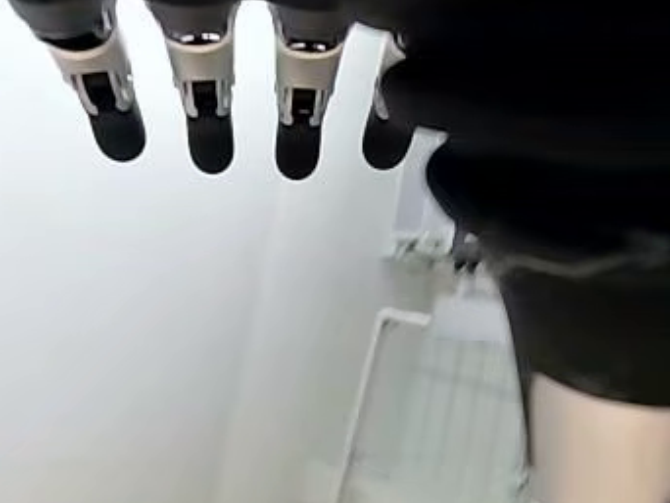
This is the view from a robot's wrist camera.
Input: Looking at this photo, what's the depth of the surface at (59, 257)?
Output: 2483 millimeters
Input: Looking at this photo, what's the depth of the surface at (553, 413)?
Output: 81 millimeters
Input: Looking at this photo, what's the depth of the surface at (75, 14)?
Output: 107 millimeters
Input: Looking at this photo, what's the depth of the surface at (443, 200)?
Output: 75 millimeters
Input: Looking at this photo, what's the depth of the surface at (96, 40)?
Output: 124 millimeters
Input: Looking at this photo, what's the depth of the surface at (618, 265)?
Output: 65 millimeters
